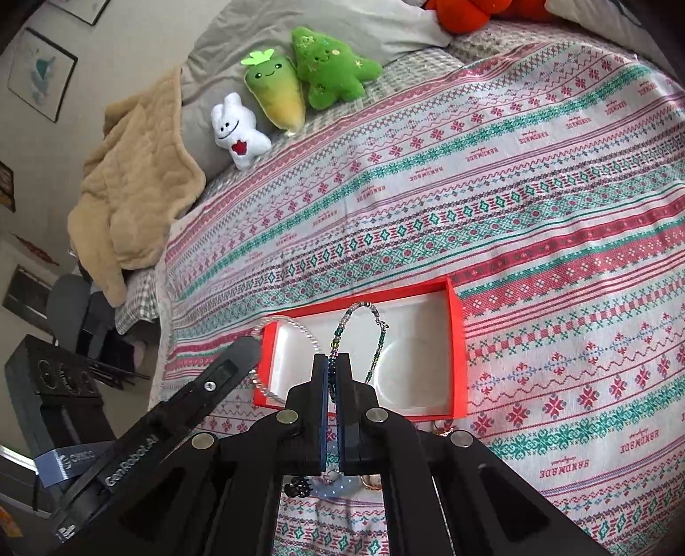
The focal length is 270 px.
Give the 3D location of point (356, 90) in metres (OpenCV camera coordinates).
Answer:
(0.032, -0.383, 0.459)

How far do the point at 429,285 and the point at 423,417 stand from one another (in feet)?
0.294

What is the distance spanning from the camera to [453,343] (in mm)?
154

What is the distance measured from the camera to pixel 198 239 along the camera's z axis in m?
0.532

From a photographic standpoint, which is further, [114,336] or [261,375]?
[114,336]

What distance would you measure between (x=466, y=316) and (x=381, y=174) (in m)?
0.198

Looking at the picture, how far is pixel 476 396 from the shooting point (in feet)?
0.579

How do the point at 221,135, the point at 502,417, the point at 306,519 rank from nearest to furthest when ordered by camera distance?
the point at 502,417 < the point at 306,519 < the point at 221,135

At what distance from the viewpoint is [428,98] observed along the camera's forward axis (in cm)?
30.3

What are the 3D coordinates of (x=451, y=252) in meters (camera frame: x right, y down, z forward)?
(0.098, -0.024, 0.231)

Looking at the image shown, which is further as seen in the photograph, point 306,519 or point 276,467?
point 306,519

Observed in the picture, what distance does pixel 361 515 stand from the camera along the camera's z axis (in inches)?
6.60

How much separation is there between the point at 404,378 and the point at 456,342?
4.9 cm

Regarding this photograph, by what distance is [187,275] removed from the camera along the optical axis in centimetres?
55.3

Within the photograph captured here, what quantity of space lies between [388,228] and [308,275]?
0.109 meters

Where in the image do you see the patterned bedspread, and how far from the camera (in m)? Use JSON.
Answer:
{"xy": [518, 193], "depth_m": 0.221}

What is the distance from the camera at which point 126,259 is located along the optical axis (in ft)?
2.807

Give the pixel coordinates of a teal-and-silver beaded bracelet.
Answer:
(363,317)

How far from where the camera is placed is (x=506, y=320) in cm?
18.9

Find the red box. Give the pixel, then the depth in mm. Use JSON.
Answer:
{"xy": [457, 344], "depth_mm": 164}
